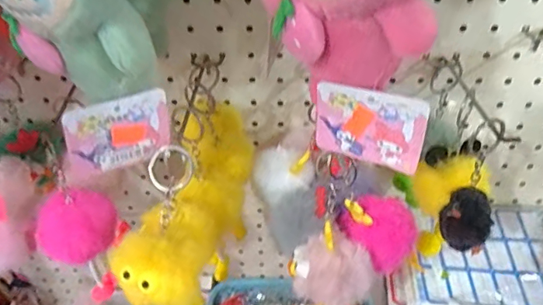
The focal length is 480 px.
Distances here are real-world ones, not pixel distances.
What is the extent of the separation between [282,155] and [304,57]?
0.528 feet

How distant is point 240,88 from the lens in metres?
0.439

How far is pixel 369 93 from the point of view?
27.4cm

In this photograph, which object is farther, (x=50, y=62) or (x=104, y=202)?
(x=104, y=202)

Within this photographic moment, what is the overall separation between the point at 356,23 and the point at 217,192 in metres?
0.174

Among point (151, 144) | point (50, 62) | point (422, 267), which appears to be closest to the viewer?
point (50, 62)

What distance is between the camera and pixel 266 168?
1.336 ft

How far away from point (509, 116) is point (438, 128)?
0.256 ft

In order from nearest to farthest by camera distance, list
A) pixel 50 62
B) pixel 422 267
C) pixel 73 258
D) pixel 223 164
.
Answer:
pixel 50 62 → pixel 73 258 → pixel 223 164 → pixel 422 267

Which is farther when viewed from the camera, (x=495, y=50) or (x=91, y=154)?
(x=495, y=50)

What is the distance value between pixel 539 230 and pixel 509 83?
6.51 inches

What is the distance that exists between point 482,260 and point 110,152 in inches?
14.18

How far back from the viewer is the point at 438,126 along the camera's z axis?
0.419 meters

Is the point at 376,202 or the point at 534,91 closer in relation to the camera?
the point at 376,202

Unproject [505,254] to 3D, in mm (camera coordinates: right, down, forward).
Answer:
(226, 98, 472)

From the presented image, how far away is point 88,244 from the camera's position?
1.167 feet

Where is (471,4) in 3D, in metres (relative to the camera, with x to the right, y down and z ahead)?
(0.156, -0.116, 0.380)

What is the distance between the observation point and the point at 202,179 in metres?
0.368

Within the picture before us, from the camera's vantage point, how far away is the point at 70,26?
245mm

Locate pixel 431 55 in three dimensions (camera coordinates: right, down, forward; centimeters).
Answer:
(13.5, -8.2, 41.0)

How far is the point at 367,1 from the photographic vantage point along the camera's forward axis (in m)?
0.225

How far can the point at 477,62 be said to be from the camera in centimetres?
41.1

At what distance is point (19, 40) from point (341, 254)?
24.5 cm
